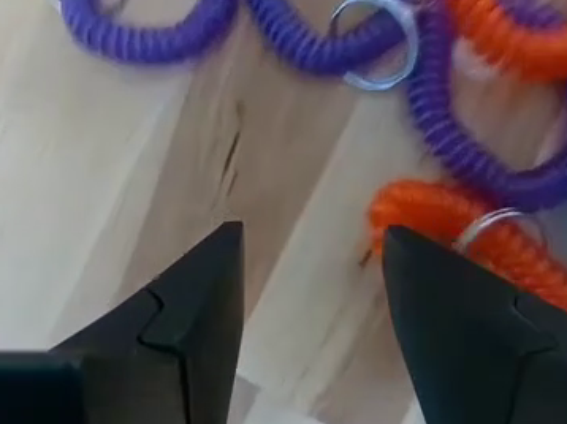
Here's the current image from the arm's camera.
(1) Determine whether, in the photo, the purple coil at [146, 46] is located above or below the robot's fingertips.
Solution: Above.
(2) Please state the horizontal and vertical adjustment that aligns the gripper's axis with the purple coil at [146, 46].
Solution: 40 mm to the left, then 39 mm up.
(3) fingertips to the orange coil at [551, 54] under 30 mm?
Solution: Nope.
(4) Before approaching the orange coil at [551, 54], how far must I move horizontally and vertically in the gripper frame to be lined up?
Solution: 50 mm to the right, then 41 mm up.
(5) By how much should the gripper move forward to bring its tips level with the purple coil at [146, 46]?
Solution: ~34 mm.
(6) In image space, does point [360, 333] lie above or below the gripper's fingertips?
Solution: Below.
